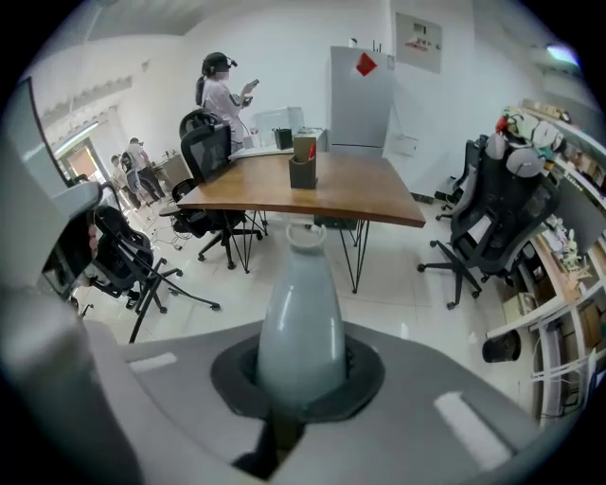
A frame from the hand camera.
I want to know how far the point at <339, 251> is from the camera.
1.22 m

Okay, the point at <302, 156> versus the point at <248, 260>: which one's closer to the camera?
the point at <302, 156>

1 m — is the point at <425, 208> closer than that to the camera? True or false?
false

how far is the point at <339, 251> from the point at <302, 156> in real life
0.91 m

